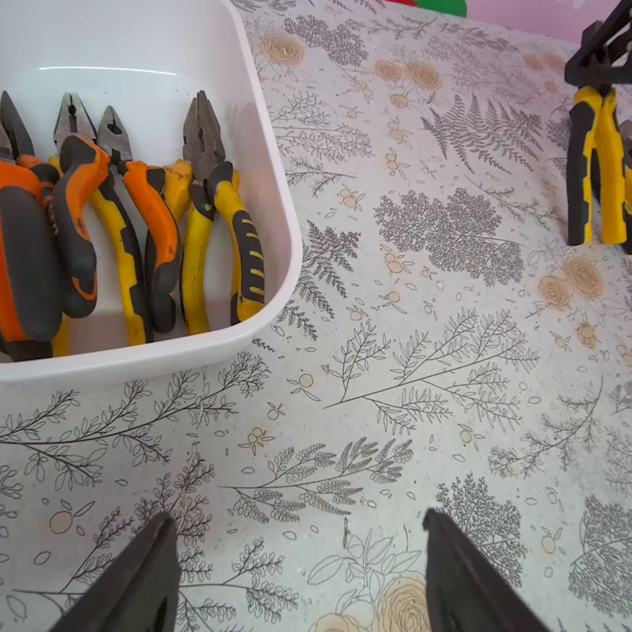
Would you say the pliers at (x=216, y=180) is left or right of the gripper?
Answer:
That's left.
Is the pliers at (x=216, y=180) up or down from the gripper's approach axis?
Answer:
It's up.
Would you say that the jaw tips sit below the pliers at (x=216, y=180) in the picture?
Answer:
Yes.
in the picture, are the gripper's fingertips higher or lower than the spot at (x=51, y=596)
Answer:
In the picture, the gripper's fingertips appear higher than the spot at (x=51, y=596).
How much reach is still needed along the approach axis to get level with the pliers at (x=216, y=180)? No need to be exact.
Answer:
16 cm from the fingertips.
